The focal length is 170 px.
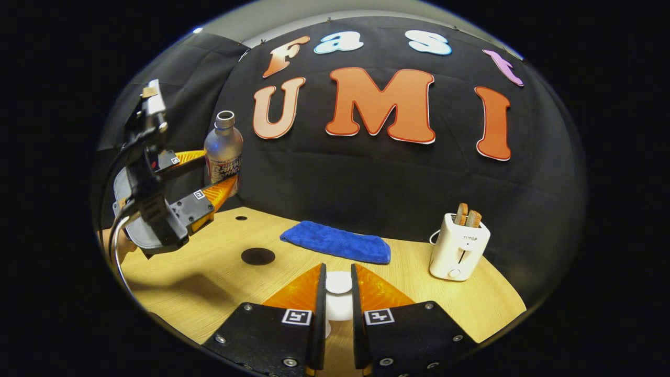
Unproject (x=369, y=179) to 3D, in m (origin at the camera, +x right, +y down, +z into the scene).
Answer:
(0.111, -0.052, 0.558)

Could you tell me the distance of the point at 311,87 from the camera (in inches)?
22.59

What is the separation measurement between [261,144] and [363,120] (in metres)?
0.499

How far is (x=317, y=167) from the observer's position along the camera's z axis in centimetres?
62.3

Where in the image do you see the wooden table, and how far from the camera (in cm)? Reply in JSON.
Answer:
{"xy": [209, 272], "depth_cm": 27.4}

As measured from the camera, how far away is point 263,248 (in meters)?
0.453

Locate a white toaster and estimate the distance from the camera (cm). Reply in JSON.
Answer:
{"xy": [459, 251], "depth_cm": 28.1}

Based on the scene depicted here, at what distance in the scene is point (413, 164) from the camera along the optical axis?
0.487 m

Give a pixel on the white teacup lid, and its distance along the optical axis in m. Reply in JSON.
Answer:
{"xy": [338, 285], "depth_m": 0.112}

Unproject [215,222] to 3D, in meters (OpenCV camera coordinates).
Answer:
(-0.514, 0.144, 0.566)

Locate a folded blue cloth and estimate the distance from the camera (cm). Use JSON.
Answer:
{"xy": [337, 242], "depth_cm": 51.2}

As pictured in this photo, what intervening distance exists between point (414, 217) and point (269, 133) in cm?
72.9

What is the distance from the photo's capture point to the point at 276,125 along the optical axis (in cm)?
66.9

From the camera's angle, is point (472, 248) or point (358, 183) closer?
point (472, 248)

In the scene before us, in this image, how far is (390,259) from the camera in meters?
0.444

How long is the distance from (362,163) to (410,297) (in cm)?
47.5

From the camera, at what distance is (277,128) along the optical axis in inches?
26.30

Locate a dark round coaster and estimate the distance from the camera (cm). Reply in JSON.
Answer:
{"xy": [257, 256], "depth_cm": 40.4}

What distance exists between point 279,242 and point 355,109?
57.5cm

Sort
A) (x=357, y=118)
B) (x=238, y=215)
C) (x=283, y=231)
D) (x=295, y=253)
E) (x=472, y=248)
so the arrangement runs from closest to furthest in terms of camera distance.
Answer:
(x=472, y=248) < (x=295, y=253) < (x=357, y=118) < (x=283, y=231) < (x=238, y=215)

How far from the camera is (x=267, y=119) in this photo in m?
0.690

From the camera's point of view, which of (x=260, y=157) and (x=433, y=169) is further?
(x=260, y=157)
